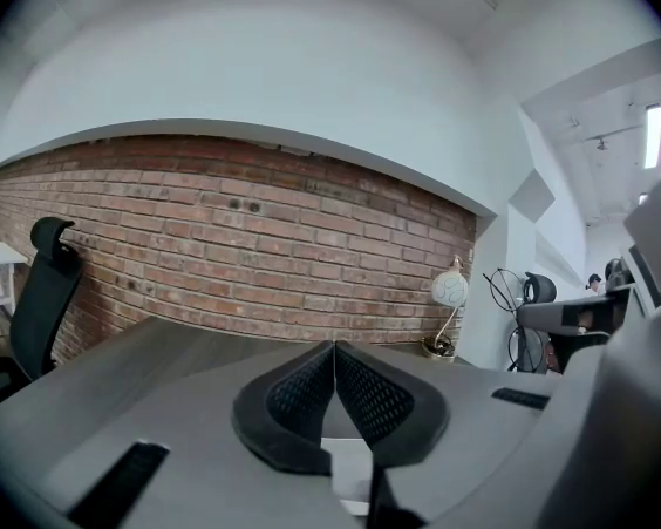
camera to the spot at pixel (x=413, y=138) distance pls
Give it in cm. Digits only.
53
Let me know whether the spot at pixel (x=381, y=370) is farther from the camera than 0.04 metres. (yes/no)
yes
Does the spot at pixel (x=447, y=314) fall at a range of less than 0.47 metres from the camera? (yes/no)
no
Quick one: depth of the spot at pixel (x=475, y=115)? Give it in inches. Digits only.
24
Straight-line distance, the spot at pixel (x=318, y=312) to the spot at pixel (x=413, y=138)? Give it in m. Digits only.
0.73
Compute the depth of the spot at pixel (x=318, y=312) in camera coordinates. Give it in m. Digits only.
0.63
